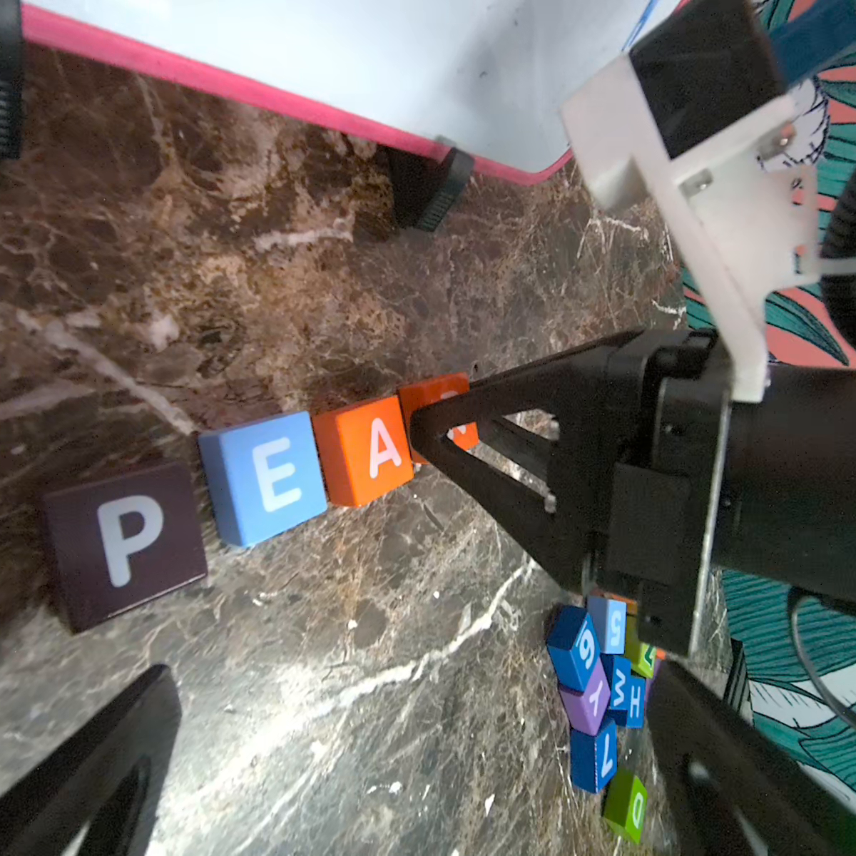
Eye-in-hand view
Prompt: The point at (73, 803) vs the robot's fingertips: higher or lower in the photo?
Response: lower

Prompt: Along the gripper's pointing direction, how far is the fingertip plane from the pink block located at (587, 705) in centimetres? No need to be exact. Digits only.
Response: 11

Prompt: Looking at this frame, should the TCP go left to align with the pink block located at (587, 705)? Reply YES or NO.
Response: NO

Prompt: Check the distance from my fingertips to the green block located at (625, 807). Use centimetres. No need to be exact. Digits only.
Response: 31

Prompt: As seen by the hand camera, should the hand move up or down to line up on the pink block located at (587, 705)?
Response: down

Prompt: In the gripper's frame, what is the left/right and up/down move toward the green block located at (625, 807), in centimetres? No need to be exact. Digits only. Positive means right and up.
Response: (14, -25)

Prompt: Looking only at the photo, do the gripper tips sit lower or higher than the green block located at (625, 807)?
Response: higher

